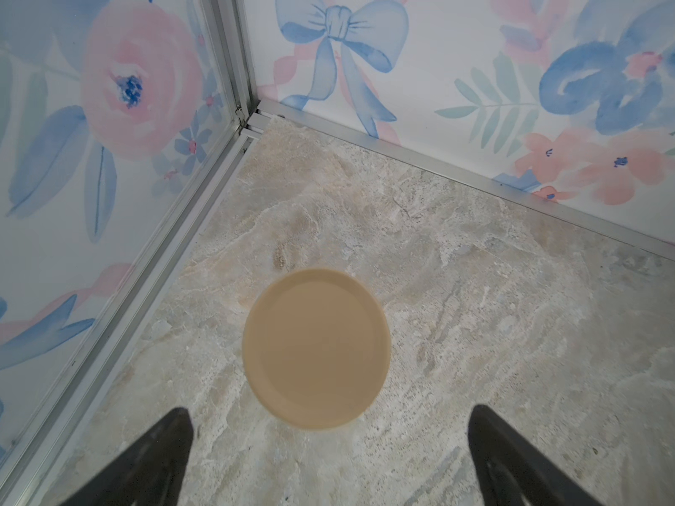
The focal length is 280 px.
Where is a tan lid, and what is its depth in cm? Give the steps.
Pixel: (317, 331)
Endpoints: (242, 348), (390, 348)
Size in the image = 390 - 242 = 148 px
Physical size ~ 7.8 cm
Distance from the camera = focal length * physical size / size in the image = 280 * 7.8 / 148 = 14.8 cm
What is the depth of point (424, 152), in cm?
37.6
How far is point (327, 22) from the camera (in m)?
0.30
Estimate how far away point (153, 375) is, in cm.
24.1
